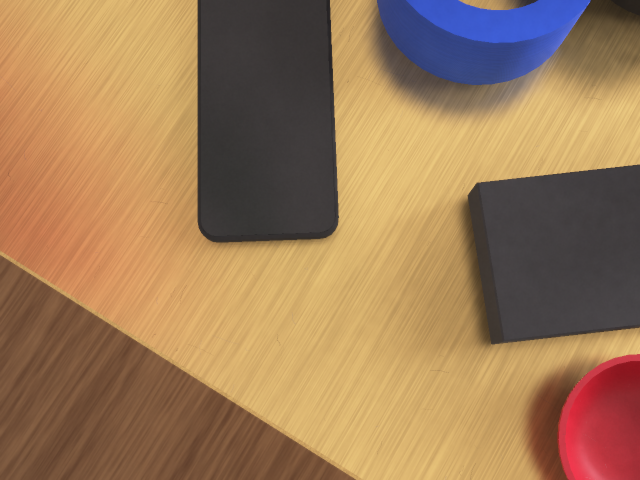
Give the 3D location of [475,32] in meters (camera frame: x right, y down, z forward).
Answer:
(0.074, -0.098, 0.336)

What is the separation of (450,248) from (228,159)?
0.123 metres

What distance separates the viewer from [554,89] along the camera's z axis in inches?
14.99

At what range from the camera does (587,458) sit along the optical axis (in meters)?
0.338

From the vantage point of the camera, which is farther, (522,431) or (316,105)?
(316,105)

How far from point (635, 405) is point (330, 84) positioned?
0.221 m

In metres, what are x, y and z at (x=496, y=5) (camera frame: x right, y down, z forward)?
(0.097, -0.129, 0.391)

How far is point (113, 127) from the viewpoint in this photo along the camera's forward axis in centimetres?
38.0

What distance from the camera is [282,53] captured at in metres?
0.378

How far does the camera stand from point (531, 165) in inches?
14.66

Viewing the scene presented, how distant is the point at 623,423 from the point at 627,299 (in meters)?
0.061

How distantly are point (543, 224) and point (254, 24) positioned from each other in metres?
0.184

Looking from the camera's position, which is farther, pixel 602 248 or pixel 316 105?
pixel 316 105

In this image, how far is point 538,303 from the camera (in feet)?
1.092

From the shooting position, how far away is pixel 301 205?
14.22 inches

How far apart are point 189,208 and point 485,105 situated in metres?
0.166

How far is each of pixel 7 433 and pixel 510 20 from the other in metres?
0.904

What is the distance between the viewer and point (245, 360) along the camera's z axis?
0.354 metres

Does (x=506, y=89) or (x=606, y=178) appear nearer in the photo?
(x=606, y=178)

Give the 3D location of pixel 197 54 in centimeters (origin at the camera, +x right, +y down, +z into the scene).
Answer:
(-6.7, -10.1, 38.7)

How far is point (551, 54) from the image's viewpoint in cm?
38.0
